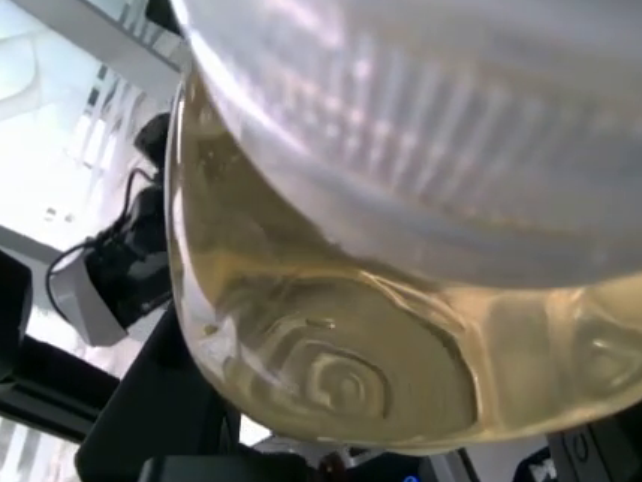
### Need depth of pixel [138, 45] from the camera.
1.68 metres

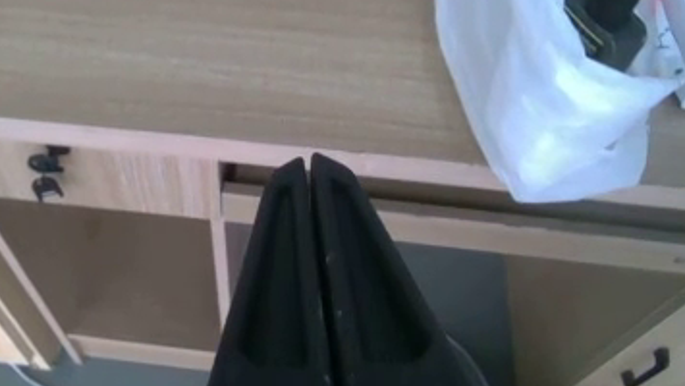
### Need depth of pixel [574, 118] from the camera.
0.40 metres

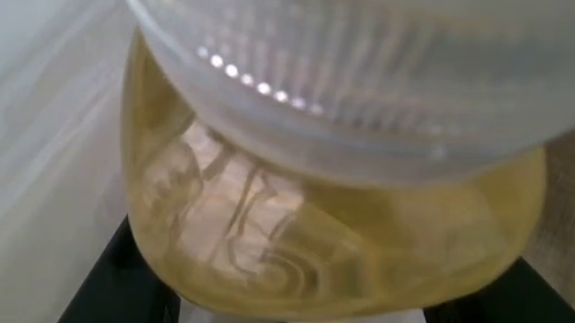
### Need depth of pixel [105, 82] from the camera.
0.20 metres

